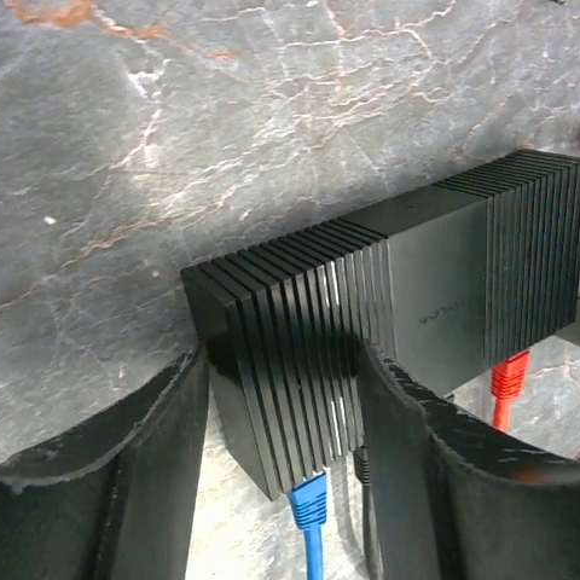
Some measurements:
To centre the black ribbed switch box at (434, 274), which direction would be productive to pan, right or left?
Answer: right
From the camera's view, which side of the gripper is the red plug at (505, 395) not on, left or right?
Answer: left
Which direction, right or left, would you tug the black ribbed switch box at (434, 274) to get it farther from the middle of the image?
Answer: right
